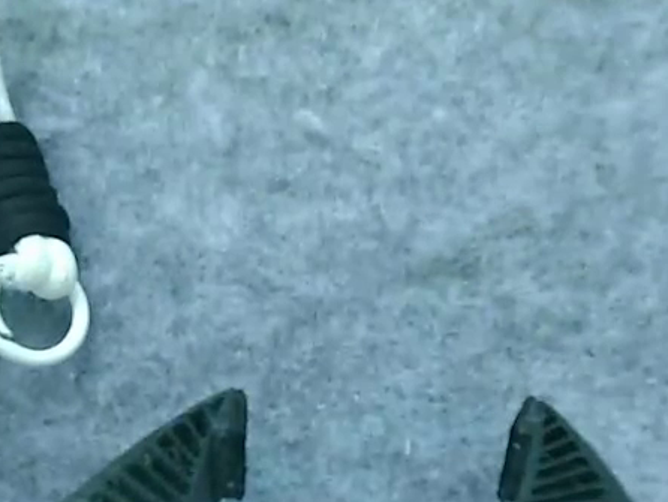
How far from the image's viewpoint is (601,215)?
136 millimetres

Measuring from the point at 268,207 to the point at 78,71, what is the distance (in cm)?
5.6

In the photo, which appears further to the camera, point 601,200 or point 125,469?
point 601,200

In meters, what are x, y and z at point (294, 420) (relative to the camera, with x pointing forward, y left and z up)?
(0.134, 0.008, -0.034)

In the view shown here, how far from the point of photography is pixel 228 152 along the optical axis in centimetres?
14.7

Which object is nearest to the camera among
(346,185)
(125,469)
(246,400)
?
(125,469)

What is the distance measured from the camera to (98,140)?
15.0 cm

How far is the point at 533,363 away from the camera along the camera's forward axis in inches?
5.22

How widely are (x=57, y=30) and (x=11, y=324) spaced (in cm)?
6.9

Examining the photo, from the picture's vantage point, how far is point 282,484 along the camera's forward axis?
0.434ft

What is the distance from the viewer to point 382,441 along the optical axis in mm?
132

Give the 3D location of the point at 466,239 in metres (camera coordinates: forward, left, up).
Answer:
(0.138, -0.027, 0.002)

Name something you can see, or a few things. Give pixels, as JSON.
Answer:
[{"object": "zipper pull ring", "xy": [27, 327]}]

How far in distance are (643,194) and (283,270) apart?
72mm

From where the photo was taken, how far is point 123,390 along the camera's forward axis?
13.9 centimetres

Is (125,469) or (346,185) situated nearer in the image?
(125,469)

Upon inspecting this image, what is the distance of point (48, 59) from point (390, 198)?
0.086 m

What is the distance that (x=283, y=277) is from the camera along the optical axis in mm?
140
